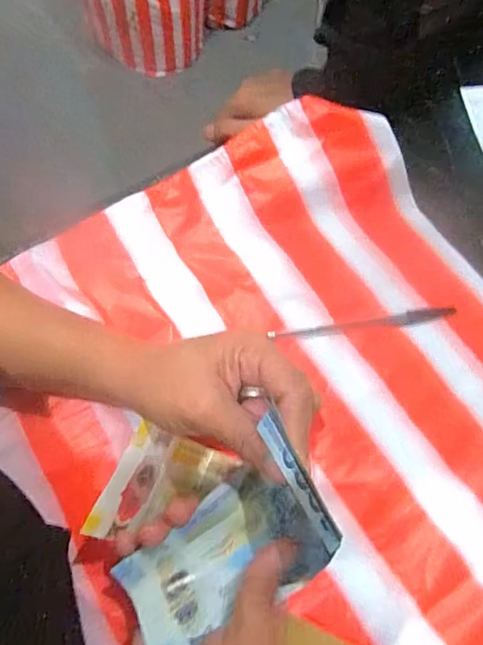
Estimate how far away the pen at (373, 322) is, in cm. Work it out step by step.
Opposite edges: (271, 339), (454, 310)
Real size across the view ~ 14.2 cm
Size in pixels = sqrt((454 - 271)**2 + (339 - 310)**2) = 185 px
Focal length ~ 460 px
Distance from the camera = focal length * real size / size in pixels = 460 * 14.2 / 185 = 35.3 cm
